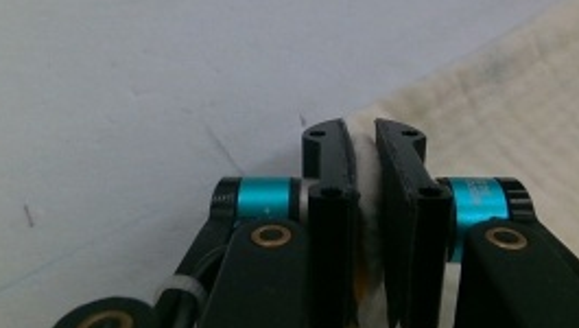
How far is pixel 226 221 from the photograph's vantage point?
3.09 inches

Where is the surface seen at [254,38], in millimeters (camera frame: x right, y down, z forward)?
(-10, -36, 136)

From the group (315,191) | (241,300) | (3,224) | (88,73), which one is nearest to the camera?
(241,300)

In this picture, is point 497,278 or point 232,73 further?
point 232,73

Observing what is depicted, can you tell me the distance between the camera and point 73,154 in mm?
111

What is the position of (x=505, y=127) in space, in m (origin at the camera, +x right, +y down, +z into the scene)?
(0.053, -0.009, 0.113)

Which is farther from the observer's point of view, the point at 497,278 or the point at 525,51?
the point at 525,51

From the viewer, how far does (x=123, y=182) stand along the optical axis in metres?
0.109

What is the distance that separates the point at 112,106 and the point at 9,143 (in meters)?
0.024

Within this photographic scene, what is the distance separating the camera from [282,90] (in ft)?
0.420

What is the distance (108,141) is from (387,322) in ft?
0.246

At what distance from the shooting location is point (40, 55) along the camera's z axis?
0.404 feet

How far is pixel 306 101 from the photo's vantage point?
127 millimetres

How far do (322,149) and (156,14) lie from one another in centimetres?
7.6

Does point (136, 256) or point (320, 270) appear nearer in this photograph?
point (320, 270)

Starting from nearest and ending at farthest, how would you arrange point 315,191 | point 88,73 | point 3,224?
point 315,191, point 3,224, point 88,73

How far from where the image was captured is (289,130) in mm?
122

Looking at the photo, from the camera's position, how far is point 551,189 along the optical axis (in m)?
0.102

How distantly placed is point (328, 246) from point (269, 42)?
7.7 centimetres

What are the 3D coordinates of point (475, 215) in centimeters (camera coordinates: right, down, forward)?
(3.0, 0.8, 7.6)

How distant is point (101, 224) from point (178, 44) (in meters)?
0.054

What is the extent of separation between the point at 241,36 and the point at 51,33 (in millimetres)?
50

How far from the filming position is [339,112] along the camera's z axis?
126 mm
